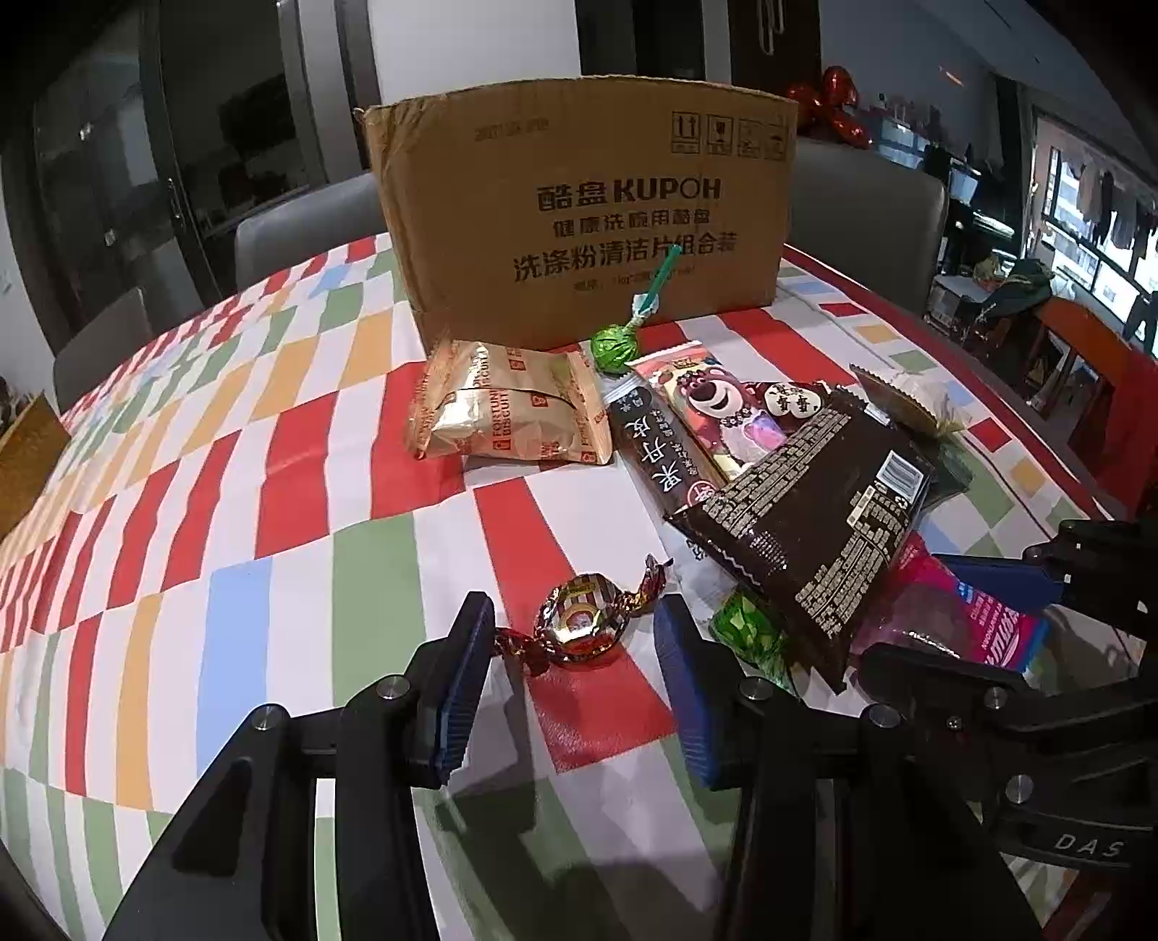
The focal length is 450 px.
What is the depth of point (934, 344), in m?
0.24
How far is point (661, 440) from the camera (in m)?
0.16
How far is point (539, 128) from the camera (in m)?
0.15
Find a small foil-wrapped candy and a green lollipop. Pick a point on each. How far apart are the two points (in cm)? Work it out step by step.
Small foil-wrapped candy: pixel (585, 615), depth ≈ 12.8 cm
Green lollipop: pixel (613, 344), depth ≈ 20.7 cm
Difference in the image plane ≈ 10.9 cm
Depth difference = 20.7 - 12.8 = 7.9 cm
Straight-line distance = √(difference in the image plane² + depth difference²) = √(10.9² + 7.9²) = 13.5 cm
